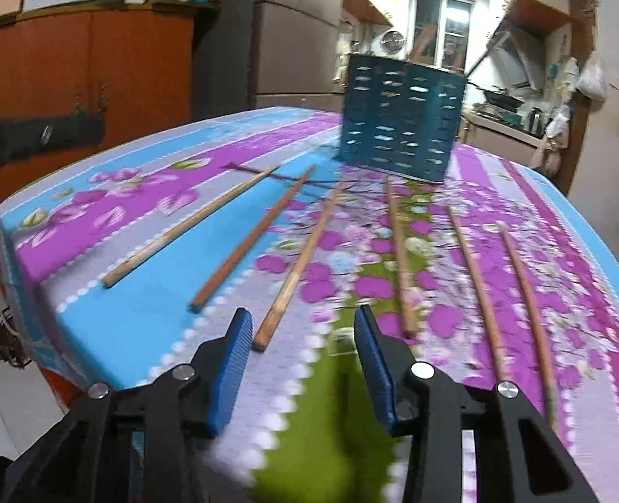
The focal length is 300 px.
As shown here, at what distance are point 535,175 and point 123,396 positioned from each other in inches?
31.38

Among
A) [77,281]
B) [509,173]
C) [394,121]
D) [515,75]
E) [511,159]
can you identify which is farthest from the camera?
[515,75]

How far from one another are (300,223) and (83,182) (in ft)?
0.883

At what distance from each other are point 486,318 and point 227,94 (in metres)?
1.084

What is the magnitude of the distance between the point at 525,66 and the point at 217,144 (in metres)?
2.299

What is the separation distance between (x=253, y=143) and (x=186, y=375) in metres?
0.391

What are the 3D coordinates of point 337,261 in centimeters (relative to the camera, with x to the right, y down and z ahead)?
(1.8, 0.6, 18.5)

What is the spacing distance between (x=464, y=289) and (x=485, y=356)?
0.054 m

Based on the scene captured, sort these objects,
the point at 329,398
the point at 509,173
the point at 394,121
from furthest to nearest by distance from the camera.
the point at 509,173 → the point at 394,121 → the point at 329,398

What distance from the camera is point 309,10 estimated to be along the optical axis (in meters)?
0.891

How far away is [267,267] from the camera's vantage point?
17.5 centimetres

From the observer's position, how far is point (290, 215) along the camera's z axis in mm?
230

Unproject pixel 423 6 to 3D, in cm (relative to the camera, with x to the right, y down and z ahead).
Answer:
(138.9, -291.9, 242.3)

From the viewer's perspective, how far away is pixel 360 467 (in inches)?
3.28

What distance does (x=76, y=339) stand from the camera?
109 mm

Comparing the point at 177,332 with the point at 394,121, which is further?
the point at 394,121

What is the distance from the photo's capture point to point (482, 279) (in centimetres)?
18.2

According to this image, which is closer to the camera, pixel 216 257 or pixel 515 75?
pixel 216 257

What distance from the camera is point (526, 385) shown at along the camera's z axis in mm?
109

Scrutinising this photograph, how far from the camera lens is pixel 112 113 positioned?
673 mm

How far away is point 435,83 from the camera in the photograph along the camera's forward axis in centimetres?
26.6

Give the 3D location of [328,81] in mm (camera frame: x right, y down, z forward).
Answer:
(94, -798, 1223)

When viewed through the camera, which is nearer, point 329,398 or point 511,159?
point 329,398
